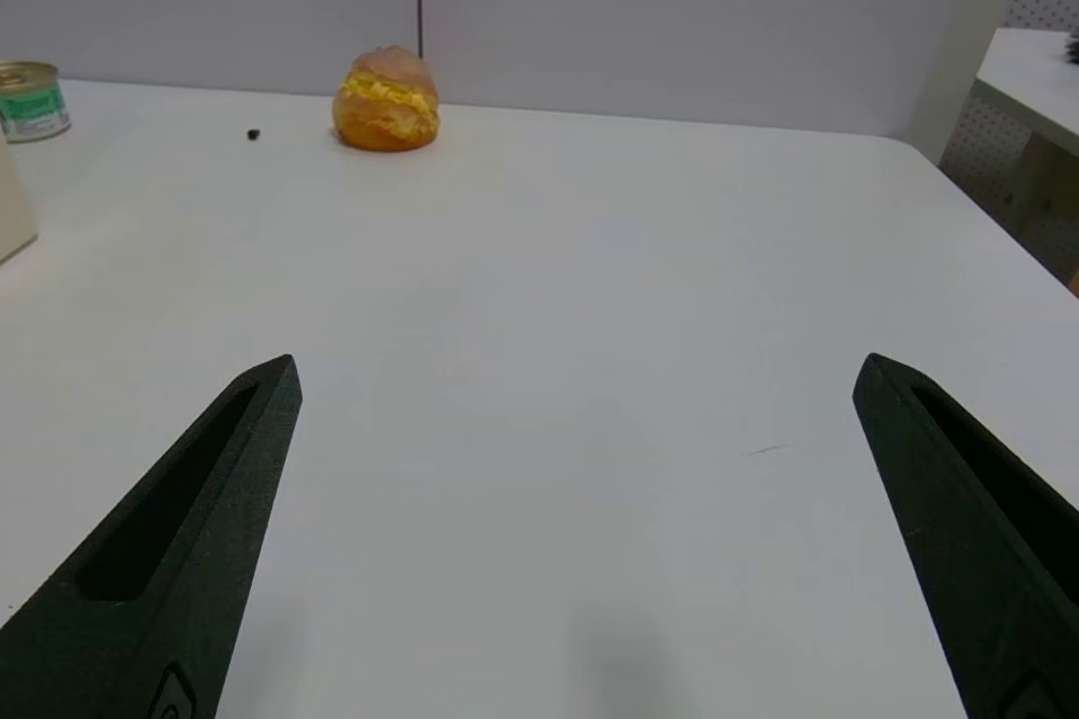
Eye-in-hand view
**Can the hand, opened 4cm, get around the bun @ <384, 108>? (Y/N)**
N.

